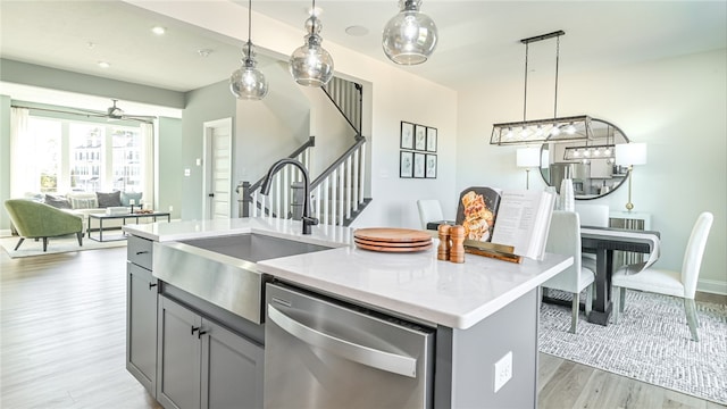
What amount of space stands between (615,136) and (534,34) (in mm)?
1966

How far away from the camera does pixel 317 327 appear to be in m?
1.03

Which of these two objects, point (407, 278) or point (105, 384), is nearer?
point (407, 278)

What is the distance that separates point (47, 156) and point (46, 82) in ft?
12.7

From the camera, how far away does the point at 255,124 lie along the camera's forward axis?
584 centimetres

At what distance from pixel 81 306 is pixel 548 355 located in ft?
12.9

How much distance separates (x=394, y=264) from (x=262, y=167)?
16.6 ft

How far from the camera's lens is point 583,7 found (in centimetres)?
323

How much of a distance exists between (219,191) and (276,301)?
17.8 feet

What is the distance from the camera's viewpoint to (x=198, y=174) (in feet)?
21.3

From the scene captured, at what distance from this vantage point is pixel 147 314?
191 centimetres

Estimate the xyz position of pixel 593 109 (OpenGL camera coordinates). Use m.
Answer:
(3.05, 1.26, -4.97)

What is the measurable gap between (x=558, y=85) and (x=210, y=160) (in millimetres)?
5428

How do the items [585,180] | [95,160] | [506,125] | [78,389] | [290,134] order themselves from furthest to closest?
[95,160] > [290,134] > [585,180] > [506,125] > [78,389]

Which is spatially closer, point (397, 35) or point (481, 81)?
point (397, 35)

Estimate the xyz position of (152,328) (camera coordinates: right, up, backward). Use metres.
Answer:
(-1.04, -0.62, -1.86)

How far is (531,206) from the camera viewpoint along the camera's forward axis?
1.19 metres

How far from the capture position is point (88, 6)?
3533 mm

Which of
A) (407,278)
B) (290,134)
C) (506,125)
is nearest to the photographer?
(407,278)

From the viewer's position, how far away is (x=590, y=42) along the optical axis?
4008 millimetres

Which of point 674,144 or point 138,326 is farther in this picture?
point 674,144

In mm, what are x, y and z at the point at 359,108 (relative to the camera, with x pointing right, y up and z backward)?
(-61, 1473, -5762)

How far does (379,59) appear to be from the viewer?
181 inches
